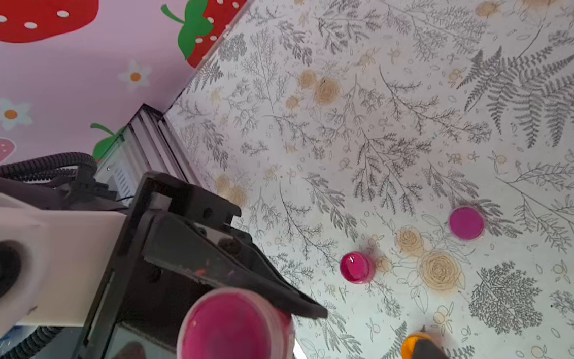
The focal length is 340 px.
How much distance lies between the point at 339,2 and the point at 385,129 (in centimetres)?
21.1

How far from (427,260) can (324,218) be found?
0.129m

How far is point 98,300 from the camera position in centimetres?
15.3

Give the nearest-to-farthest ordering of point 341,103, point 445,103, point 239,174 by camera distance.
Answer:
point 445,103
point 341,103
point 239,174

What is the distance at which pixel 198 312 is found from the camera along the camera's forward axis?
110 millimetres

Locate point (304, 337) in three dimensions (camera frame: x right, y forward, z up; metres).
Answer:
(0.020, 0.420, -0.178)

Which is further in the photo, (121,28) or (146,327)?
(121,28)

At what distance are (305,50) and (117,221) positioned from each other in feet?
1.406

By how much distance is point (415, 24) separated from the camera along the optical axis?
44.4 centimetres

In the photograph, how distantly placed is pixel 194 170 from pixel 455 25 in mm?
428

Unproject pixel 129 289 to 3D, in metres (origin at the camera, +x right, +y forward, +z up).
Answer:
(-0.071, 0.151, -0.046)

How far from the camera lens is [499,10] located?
398 millimetres

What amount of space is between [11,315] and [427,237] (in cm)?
36.5

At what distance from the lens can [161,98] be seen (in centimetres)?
70.3

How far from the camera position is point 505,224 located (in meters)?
0.348

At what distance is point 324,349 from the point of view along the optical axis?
40.6 cm

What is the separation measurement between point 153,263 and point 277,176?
13.69 inches

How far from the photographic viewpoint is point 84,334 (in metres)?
0.152

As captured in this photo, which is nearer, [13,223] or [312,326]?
[13,223]

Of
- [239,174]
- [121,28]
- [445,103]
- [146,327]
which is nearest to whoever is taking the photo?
[146,327]

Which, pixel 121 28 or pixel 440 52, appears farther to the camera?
pixel 121 28

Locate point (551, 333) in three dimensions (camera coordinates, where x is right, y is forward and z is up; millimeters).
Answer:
(234, 314, -127)

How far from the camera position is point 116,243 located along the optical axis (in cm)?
15.9
